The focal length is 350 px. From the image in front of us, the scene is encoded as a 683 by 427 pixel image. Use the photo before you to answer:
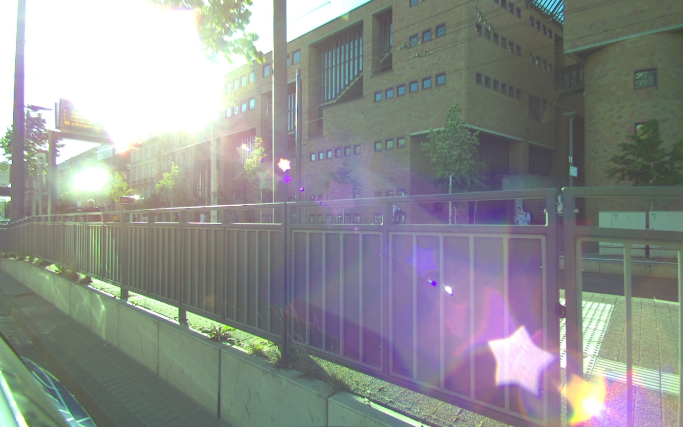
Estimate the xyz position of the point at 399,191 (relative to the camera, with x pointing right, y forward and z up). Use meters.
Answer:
(0.27, 1.51, 0.09)

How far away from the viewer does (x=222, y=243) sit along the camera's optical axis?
20670mm

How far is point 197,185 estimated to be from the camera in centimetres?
5092

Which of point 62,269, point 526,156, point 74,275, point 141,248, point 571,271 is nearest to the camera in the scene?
point 141,248

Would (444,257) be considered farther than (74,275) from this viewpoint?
Yes

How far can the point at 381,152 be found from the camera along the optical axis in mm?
31624

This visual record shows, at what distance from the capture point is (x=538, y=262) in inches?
393

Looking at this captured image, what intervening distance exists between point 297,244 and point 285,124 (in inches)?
564

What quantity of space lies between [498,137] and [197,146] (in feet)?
142

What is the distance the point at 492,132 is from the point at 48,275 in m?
29.8

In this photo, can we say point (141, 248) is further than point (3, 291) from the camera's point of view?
No

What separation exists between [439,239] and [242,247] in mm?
10009

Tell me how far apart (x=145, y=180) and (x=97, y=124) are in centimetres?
6750

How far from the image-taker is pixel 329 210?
35.7m

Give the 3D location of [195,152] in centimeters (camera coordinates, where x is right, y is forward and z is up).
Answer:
(-2176, 5497, 902)

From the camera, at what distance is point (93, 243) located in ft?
15.7

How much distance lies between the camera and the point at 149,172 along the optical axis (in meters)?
66.0

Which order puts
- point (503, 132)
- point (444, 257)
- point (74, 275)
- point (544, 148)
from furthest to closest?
point (544, 148) > point (503, 132) > point (444, 257) > point (74, 275)

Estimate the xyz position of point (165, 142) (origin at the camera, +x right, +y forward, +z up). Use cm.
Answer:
(-2985, 6208, 1190)

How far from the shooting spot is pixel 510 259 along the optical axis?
1046 cm

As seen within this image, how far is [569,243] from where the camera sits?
12096 millimetres

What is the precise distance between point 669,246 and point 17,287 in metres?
16.5

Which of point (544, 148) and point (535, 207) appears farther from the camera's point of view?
point (544, 148)
